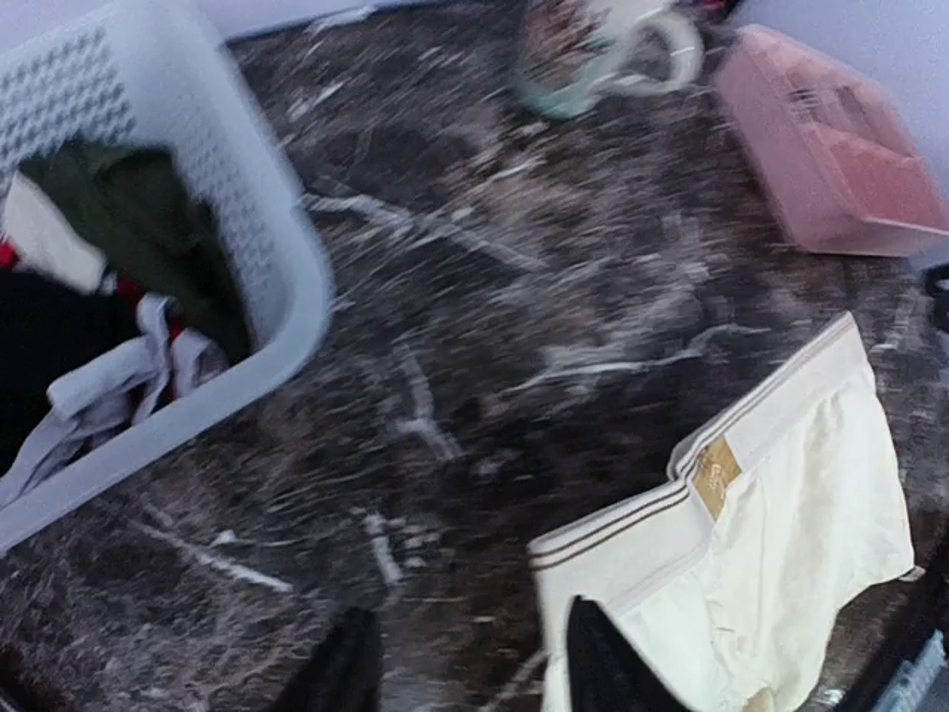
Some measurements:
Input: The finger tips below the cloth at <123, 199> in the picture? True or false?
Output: True.
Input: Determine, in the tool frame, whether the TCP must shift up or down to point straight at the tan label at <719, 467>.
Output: Move down.
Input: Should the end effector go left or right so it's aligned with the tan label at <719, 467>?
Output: Easy: right.
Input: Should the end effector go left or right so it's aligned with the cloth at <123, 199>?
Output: Easy: left.
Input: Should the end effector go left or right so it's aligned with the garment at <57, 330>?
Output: Easy: left.
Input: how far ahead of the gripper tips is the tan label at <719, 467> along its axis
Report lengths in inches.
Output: Approx. 4.8 in.
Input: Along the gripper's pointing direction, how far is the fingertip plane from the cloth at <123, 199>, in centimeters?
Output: The cloth at <123, 199>: 16.7 cm.
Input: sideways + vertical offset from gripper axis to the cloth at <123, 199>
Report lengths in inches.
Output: Shift 7.0 in left and 2.9 in up.
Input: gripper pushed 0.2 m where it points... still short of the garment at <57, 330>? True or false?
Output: False
